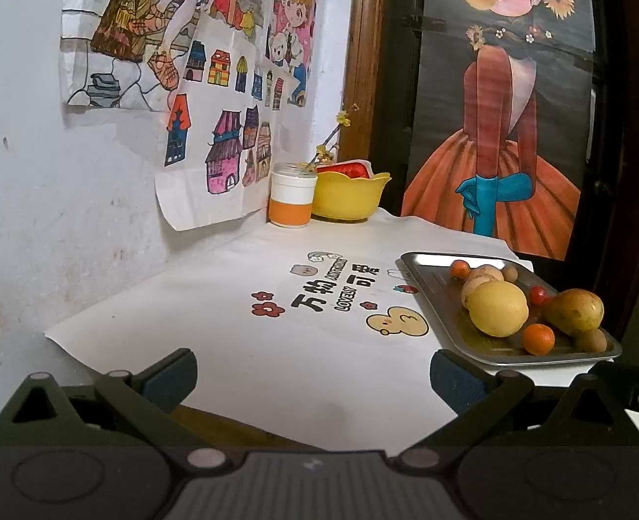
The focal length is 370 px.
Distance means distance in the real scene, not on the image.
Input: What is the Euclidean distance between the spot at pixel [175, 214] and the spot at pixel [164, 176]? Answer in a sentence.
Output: The direct distance between the spot at pixel [175, 214] and the spot at pixel [164, 176] works out to 43 millimetres.
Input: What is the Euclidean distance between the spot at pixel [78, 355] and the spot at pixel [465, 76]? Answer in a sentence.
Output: The direct distance between the spot at pixel [78, 355] and the spot at pixel [465, 76] works out to 1122 millimetres.
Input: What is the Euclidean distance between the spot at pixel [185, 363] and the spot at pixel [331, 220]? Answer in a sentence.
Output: The direct distance between the spot at pixel [185, 363] and the spot at pixel [331, 220] works out to 639 millimetres.
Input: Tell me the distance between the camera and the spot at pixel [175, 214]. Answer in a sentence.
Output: In camera coordinates, the spot at pixel [175, 214] has a depth of 366 millimetres.
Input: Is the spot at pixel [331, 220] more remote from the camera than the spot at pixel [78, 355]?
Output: yes
